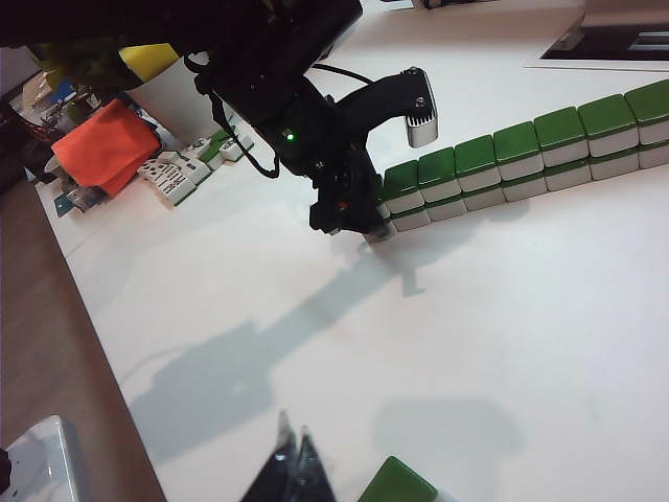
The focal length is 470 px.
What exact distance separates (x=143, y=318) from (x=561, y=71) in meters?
0.535

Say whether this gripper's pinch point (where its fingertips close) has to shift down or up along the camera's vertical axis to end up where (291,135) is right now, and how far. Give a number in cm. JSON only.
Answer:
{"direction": "up", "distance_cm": 12.2}

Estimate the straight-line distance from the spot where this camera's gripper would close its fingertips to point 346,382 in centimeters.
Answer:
27.3

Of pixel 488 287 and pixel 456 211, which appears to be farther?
pixel 456 211

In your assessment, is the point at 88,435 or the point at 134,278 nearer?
the point at 134,278

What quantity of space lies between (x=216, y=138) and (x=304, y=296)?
0.440 m

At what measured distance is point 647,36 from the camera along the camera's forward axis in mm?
475

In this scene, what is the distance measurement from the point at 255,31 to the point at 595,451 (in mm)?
319

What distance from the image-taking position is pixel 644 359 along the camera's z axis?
0.275 m

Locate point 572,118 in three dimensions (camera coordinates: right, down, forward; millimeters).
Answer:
(181, -102, 374)

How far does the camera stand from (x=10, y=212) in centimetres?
375.9

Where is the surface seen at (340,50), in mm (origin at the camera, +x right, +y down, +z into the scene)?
(0, -354, 850)

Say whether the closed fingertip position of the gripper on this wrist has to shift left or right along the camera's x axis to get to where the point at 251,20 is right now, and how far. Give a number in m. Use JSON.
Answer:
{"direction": "left", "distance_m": 0.048}

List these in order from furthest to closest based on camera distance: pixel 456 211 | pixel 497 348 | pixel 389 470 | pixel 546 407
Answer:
pixel 456 211 > pixel 497 348 > pixel 546 407 > pixel 389 470

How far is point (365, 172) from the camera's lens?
0.374 metres

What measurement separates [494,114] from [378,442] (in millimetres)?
357

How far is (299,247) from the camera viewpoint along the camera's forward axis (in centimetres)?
50.6

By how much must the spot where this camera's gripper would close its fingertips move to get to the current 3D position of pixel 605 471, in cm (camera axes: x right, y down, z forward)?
(14.7, 7.8, 15.1)

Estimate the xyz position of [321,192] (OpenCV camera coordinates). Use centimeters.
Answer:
(-1.5, -4.4, 37.1)

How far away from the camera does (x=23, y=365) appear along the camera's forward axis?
2049 millimetres

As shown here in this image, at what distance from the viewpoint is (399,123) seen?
0.584 m

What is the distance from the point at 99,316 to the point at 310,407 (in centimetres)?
37.8

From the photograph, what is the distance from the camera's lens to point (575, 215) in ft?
1.202

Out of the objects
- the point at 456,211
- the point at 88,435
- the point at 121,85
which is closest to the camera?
the point at 456,211

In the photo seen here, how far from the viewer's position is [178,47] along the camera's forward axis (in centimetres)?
30.0

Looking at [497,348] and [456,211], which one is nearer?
[497,348]

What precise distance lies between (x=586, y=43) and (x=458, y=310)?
0.356m
